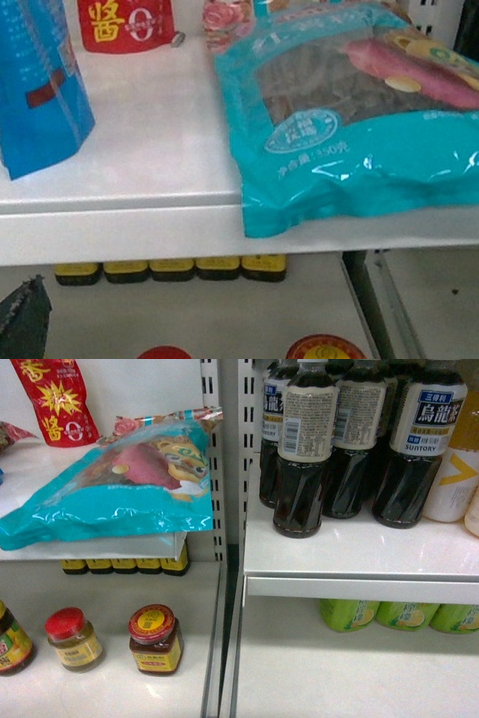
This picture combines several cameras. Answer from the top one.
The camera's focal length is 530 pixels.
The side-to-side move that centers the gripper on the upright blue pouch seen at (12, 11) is 4.4 inches to the left.
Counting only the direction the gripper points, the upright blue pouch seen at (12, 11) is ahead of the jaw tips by 8.2 inches.
